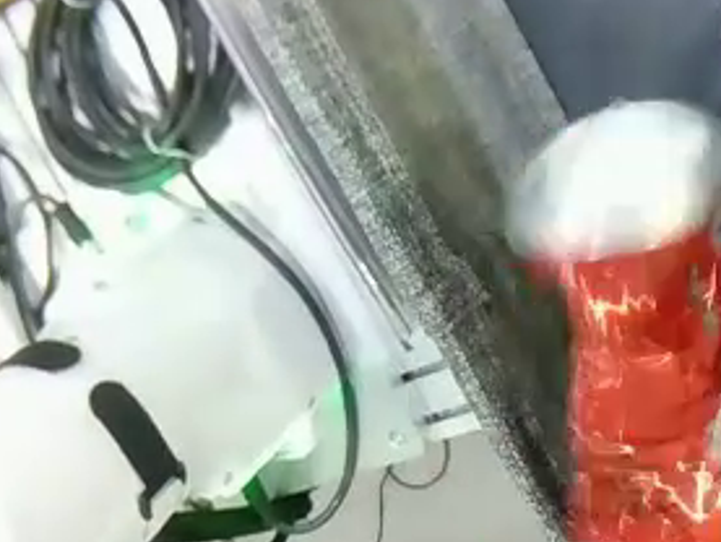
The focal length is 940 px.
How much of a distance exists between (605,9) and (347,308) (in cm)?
30.0

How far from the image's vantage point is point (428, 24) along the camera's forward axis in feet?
0.948

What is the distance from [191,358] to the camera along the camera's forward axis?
47.8cm

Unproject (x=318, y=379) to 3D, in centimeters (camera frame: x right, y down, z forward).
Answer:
(-2.5, 6.2, 54.5)

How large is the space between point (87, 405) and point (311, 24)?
9.50 inches

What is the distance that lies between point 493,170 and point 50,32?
1.160 feet

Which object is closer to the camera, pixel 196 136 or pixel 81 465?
pixel 81 465

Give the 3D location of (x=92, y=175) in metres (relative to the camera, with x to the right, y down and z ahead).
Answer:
(-0.161, -0.059, 0.550)

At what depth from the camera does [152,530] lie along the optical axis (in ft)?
1.439

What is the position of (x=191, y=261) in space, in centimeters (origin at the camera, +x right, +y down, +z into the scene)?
(-9.3, -0.6, 51.4)

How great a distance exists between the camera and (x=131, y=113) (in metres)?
0.532

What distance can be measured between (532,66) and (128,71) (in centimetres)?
30.9

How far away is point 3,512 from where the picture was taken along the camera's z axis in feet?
1.212

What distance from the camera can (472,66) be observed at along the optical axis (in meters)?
0.290

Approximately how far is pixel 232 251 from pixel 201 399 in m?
0.090

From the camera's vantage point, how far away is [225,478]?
1.659ft

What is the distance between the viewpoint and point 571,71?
0.282 metres

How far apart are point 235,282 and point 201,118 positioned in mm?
91

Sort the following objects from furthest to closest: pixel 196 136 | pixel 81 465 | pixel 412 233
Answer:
pixel 196 136 → pixel 81 465 → pixel 412 233

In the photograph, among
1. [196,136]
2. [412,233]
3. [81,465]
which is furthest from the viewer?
[196,136]

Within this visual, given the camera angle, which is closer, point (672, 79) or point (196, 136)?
point (672, 79)

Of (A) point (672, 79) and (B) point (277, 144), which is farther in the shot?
(B) point (277, 144)

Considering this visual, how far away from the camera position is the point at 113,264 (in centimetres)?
50.5
